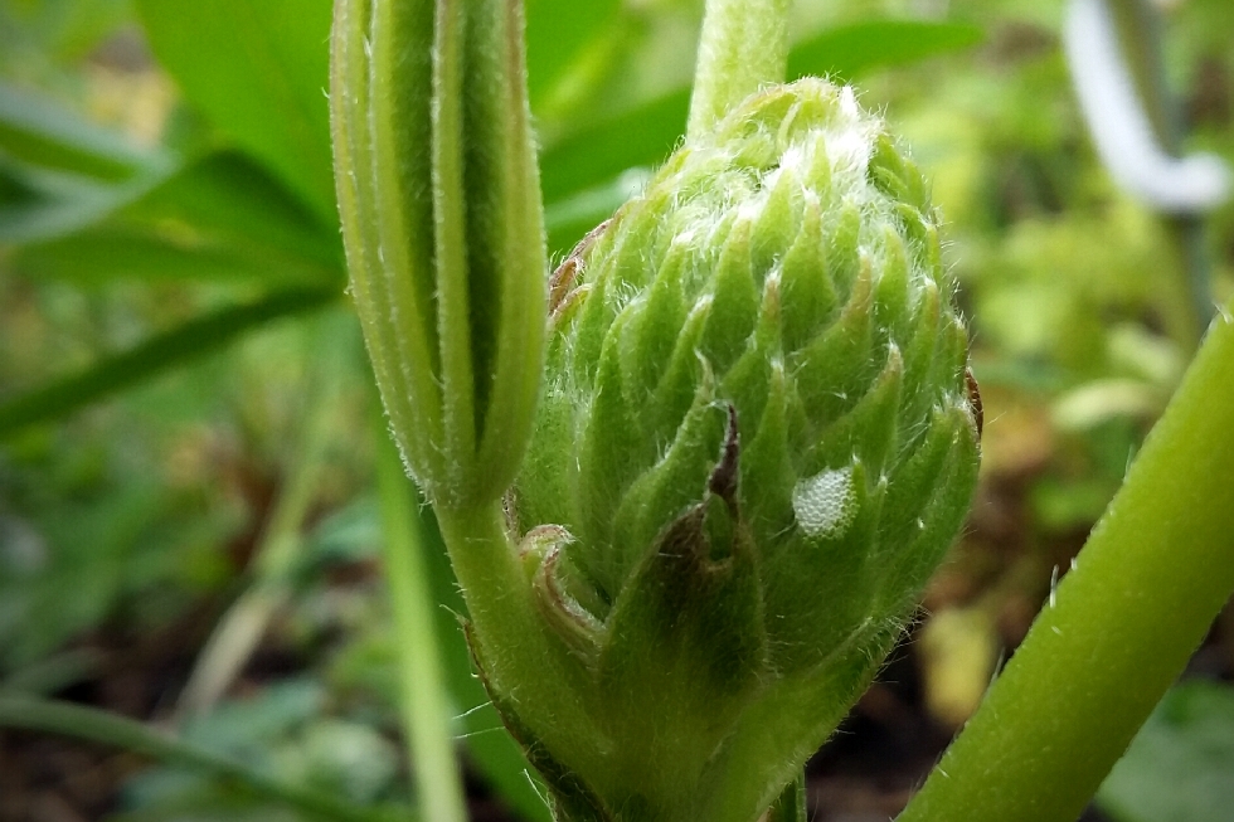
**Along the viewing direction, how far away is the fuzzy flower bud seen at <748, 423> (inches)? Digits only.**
2.9

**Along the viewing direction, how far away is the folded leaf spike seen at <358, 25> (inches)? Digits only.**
2.8

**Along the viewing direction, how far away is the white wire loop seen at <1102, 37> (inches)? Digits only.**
7.2

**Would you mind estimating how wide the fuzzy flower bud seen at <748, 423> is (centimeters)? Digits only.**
1.7

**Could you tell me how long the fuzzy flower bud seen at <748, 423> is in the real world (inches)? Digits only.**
1.1

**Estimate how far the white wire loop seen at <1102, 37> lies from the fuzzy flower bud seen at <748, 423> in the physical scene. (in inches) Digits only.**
4.6

